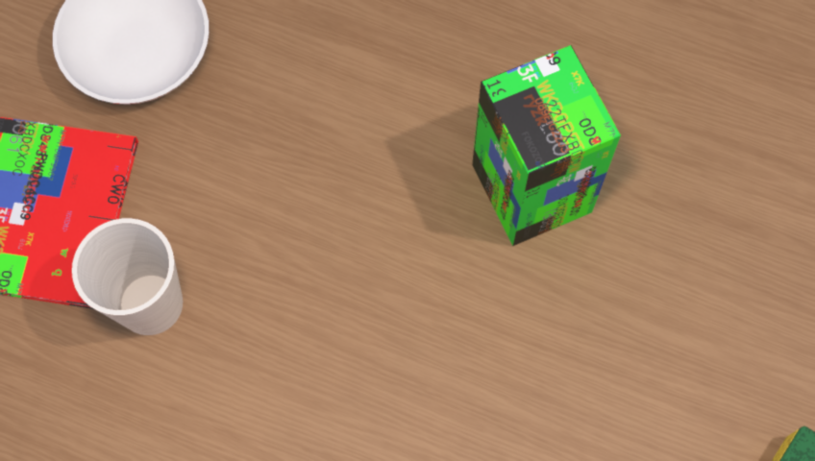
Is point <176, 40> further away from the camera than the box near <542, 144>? yes
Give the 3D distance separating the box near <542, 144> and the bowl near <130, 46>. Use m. ~0.354 metres
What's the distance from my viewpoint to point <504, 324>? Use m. ~0.869 metres
